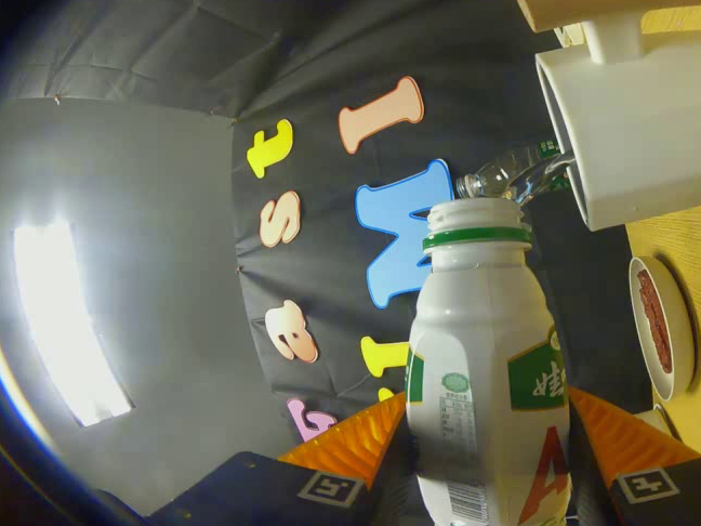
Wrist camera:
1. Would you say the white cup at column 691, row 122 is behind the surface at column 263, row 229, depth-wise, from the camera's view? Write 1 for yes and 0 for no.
0
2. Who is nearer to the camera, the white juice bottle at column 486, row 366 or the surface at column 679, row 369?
white juice bottle at column 486, row 366
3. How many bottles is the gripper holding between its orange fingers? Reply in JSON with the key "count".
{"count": 1}
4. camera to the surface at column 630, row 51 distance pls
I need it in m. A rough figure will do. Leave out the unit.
0.07
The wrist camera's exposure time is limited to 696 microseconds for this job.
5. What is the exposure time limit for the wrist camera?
The wrist camera's exposure time is limited to 696 microseconds.
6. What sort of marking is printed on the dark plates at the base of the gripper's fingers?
Each one carries a square black-and-white marker pattern.
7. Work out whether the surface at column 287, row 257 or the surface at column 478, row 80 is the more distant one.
surface at column 287, row 257
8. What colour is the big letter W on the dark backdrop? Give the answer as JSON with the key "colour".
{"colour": "blue"}
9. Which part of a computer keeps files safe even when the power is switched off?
The storage drive
